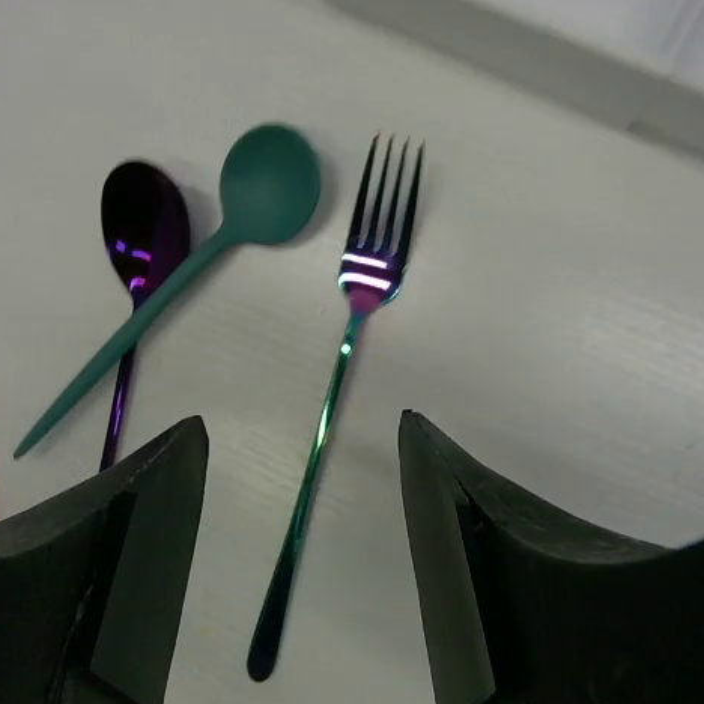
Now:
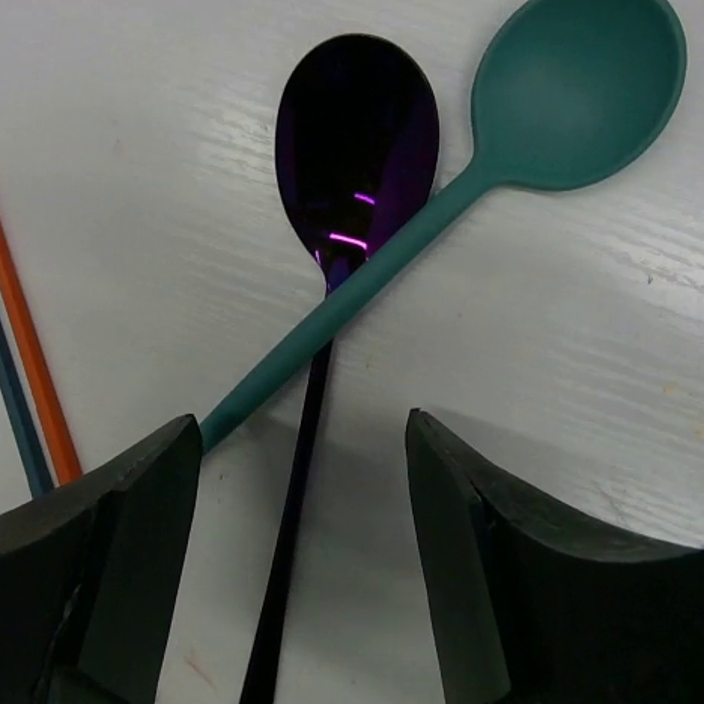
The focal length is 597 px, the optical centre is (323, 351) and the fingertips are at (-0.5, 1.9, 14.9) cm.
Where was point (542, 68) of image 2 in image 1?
[252, 176]
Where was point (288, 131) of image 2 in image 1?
[106, 213]
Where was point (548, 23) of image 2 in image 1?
[252, 150]
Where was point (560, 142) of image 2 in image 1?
[266, 217]
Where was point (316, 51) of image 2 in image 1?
[116, 168]
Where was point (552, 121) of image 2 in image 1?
[261, 205]
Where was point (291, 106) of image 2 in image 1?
[106, 199]
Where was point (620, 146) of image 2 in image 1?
[295, 223]
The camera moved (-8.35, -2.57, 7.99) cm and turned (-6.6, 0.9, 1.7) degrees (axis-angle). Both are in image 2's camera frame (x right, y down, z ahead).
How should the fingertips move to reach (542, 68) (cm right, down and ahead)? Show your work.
Same point in image 1: (252, 176)
Lens distortion: small
Corrected for the turn = (252, 176) rotated by (6.6, -0.9, -1.7) degrees = (233, 100)
Disparity in x = 233 − 542 = -309 px
Pixels from centre = 233 − 323 = -90 px
Depth = (focal length × move right − pixels from centre × move ahead) ÷ disparity = (597 × (-8.35) − (-90) × 7.99) ÷ (-309) = (-4984.95 − (-719.1)) ÷ (-309) = -4265.85 ÷ (-309) = 13.8 cm
Right of the camera = (x − centre x) × depth ÷ focal length = (542 − 323) × 13.8 ÷ 597 = 5.1 cm
Down from the camera = (y − centre y) × depth ÷ focal length = (68 − 351) × 13.8 ÷ 597 = -6.5 cm
Offset = (right, down, depth) − fingertips = (5.1, -6.5, 13.8) − (-0.5, 1.9, 14.9) = (5.6, -8.4, -1.1) cm
Would closing now pinch that exact spot? no
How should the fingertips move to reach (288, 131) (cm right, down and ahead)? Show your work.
Same point in image 1: (106, 213)
Lens distortion: small
Corrected for the turn = (106, 213) rotated by (6.6, -0.9, -1.7) degrees = (83, 144)
Disparity in x = 83 − 288 = -205 px
Pixels from centre = 83 − 323 = -240 px
Depth = (focal length × move right − pixels from centre × move ahead) ÷ disparity = (597 × (-8.35) − (-240) × 7.99) ÷ (-205) = (-4984.95 − (-1917.6)) ÷ (-205) = -3067.35 ÷ (-205) = 15.0 cm
Right of the camera = (x − centre x) × depth ÷ focal length = (288 − 323) × 15.0 ÷ 597 = -0.9 cm
Down from the camera = (y − centre y) × depth ÷ focal length = (131 − 351) × 15.0 ÷ 597 = -5.5 cm
Offset = (right, down, depth) − fingertips = (-0.9, -5.5, 15.0) − (-0.5, 1.9, 14.9) = (-0.4, -7.4, 0.1) cm
Would closing now pinch that exact spot? no
